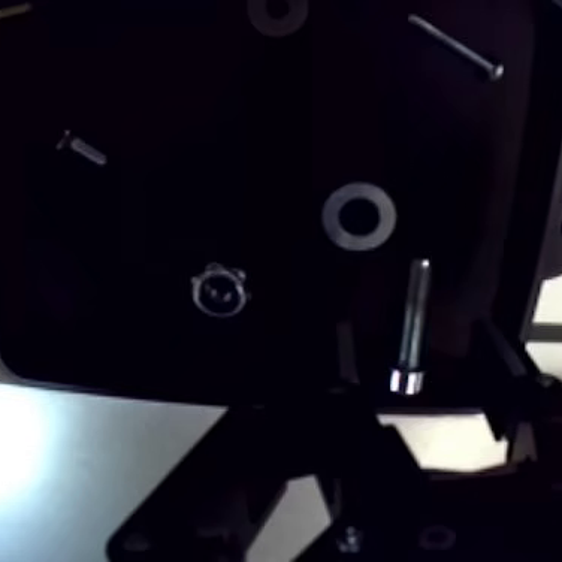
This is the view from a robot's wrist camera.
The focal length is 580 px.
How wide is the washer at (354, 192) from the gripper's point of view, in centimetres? I'd say 2.4 cm.
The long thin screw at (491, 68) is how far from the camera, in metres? Looks like 0.153 m.
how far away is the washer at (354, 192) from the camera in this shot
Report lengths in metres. Estimated at 0.176 m.
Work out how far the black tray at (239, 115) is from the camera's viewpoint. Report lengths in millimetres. Around 165 mm.
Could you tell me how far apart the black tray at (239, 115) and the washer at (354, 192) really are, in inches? It comes to 1.7 in.
